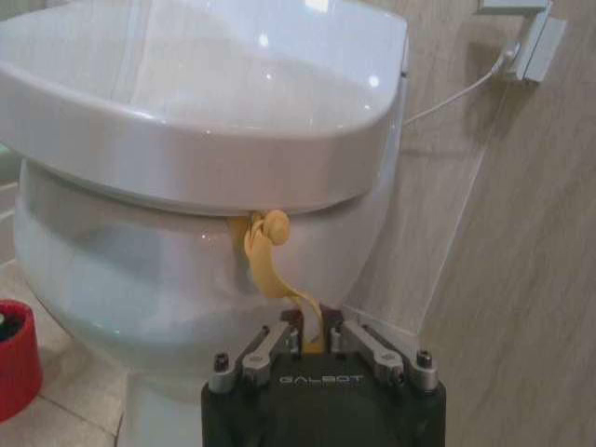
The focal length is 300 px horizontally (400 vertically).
<question>Report the depth value at the toilet bowl at (140, 270).</question>
<answer>19.2 centimeters.</answer>
<question>Report the depth value at the spot at (208, 156).</question>
<answer>16.7 centimeters.</answer>
<question>Report the depth value at the spot at (221, 371).</question>
<answer>12.6 centimeters.</answer>
<question>Report the depth value at the spot at (521, 385).</question>
<answer>51.0 centimeters.</answer>
<question>Report the depth value at the spot at (138, 189).</question>
<answer>16.9 centimeters.</answer>
<question>Report the depth value at the spot at (523, 228).</question>
<answer>60.6 centimeters.</answer>
<question>What's the depth to the spot at (449, 173)?</question>
<answer>79.6 centimeters.</answer>
<question>Need depth of the spot at (133, 151) from the camera.</question>
<answer>16.1 centimeters.</answer>
